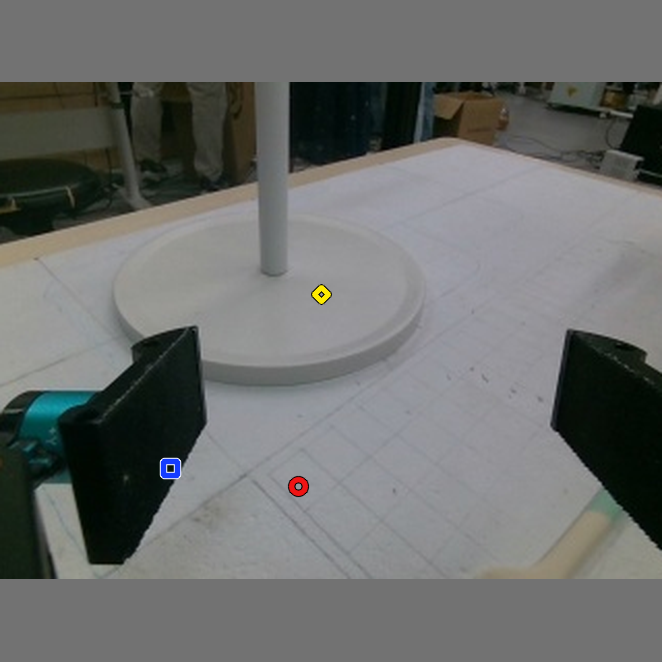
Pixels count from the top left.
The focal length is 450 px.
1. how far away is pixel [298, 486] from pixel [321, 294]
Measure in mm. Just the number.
137
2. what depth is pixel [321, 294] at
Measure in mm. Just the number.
293
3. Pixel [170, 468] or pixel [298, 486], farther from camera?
pixel [298, 486]
